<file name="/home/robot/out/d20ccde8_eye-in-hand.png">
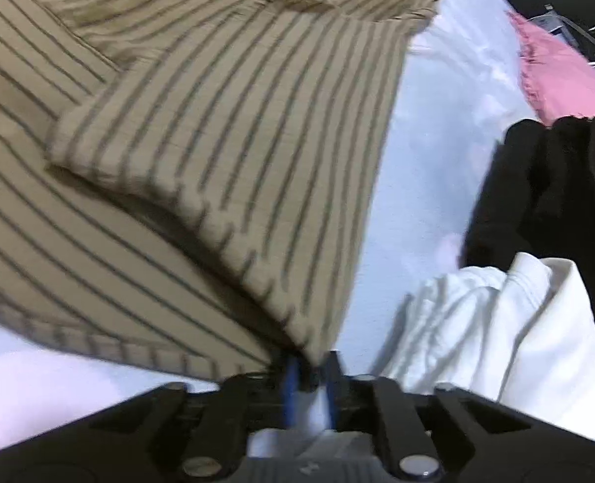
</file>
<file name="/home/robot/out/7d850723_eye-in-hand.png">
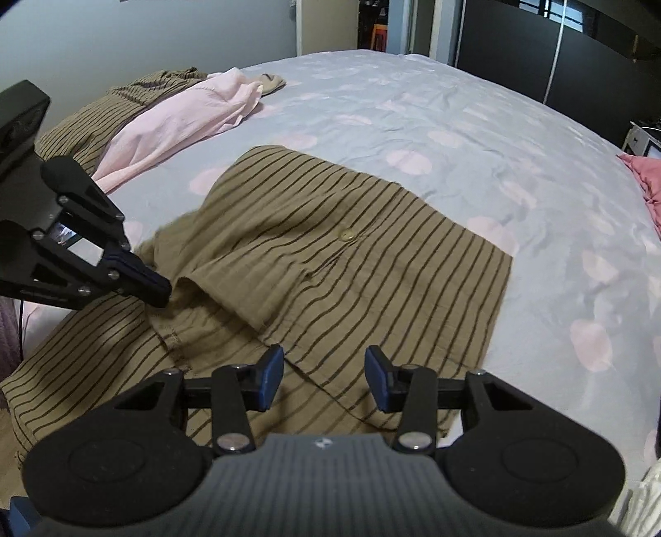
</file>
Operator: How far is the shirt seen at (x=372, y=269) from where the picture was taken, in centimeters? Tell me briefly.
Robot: Somewhere near 24.5cm.
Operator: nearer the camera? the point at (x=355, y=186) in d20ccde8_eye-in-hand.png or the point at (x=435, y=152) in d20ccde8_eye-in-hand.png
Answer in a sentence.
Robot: The point at (x=355, y=186) in d20ccde8_eye-in-hand.png is nearer the lens.
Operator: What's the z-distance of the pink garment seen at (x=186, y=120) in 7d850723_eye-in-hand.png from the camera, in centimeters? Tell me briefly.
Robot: 43.3cm.
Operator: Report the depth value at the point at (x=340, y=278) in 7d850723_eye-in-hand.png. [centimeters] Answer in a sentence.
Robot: I'd say 23.9cm.
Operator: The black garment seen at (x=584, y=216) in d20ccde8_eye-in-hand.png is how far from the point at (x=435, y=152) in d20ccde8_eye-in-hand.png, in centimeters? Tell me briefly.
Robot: Close to 12.9cm.
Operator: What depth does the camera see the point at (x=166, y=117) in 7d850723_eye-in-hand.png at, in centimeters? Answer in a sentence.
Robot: That's 41.4cm.
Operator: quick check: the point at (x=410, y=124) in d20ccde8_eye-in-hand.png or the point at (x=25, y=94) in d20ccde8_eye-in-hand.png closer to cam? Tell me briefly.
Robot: The point at (x=25, y=94) in d20ccde8_eye-in-hand.png, it seems.
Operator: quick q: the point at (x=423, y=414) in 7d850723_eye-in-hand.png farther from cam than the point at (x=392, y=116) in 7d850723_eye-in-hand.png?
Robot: No.
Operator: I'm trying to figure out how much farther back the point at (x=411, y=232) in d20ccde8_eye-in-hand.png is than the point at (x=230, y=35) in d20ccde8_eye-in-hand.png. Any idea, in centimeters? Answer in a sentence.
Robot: The gap is 4.8cm.
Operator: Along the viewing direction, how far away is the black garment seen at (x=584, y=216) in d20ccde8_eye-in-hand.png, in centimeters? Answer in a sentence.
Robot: The camera is 20.5cm from the black garment seen at (x=584, y=216) in d20ccde8_eye-in-hand.png.
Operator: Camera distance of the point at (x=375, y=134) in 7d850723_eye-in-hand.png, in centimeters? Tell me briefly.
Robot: About 48.5cm from the camera.
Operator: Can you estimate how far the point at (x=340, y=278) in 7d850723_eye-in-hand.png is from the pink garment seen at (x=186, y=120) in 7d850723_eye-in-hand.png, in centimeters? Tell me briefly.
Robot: Roughly 41.2cm in a straight line.
